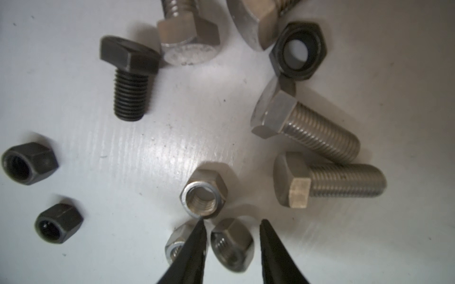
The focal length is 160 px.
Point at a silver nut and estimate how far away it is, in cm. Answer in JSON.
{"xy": [232, 245], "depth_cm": 9.1}
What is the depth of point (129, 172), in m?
0.101
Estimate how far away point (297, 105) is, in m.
0.071
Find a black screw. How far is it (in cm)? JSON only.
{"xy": [130, 76], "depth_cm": 7.3}
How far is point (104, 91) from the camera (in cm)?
9.0
